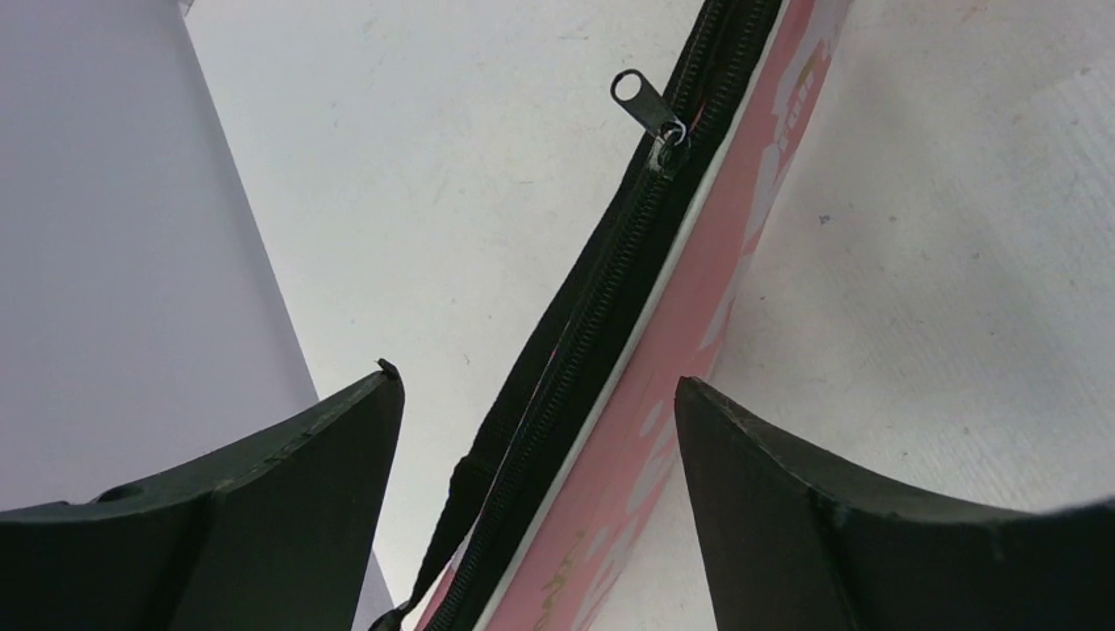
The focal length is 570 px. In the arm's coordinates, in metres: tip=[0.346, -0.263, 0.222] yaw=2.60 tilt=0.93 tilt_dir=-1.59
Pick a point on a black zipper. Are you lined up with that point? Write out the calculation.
Black zipper: at (580, 356)
Where the gripper would land if lowered straight down: (757, 317)
Offset right in the image ≈ 0.015 m, after correcting for the viewing angle (in raw pixels, the point is left of the landing spot)
Offset up in the image ≈ 0.009 m, after correcting for the viewing angle (in raw pixels, the point is below the landing spot)
Image right, in the arm's axes = (cos(yaw), sin(yaw)) = (cos(2.60), sin(2.60)) = (-0.857, 0.516)
Image up, in the arm's axes = (-sin(yaw), cos(yaw)) = (-0.516, -0.857)
Move = offset right · image right + offset up · image up = 0.015 · (-0.857, 0.516) + 0.009 · (-0.516, -0.857) = (-0.017, 0.000) m
Target = tip + move = (0.346, -0.263) + (-0.017, 0.000) = (0.329, -0.263) m
Distance to move = √((-0.017)² + 0.000²) = 0.017 m
Lined up (within 0.02 m)? 0.017 < 0.02, so yes
